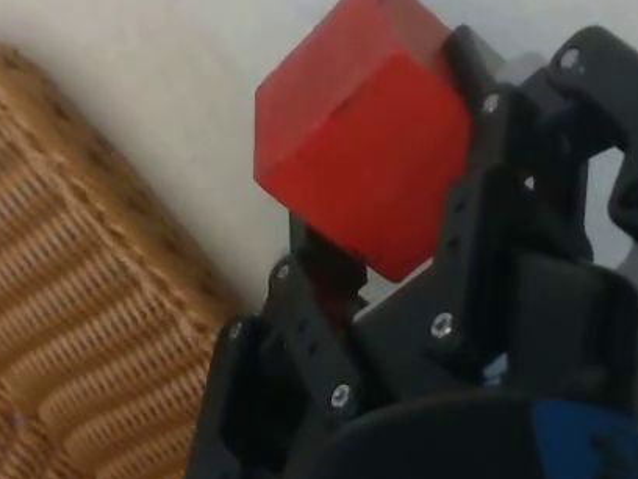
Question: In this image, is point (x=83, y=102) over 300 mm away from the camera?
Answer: yes

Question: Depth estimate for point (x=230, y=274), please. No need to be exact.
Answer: around 445 mm

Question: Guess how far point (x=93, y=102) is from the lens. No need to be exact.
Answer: around 408 mm

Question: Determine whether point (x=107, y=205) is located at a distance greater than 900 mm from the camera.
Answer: no

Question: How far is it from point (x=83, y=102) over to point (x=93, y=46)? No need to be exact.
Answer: around 27 mm

